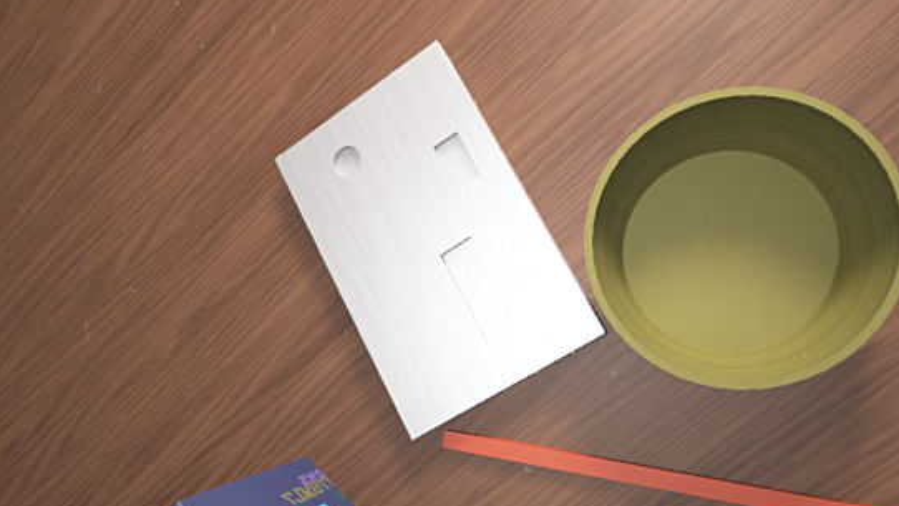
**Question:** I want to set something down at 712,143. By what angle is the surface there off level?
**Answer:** 70°.

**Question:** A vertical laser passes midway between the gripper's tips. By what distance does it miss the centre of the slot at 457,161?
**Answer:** 161 millimetres.

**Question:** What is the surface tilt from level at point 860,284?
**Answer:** 73°.

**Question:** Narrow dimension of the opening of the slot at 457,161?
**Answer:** 14 millimetres.

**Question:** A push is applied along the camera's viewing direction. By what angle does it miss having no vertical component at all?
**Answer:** 68°.

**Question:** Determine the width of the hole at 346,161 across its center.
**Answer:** 16 millimetres.

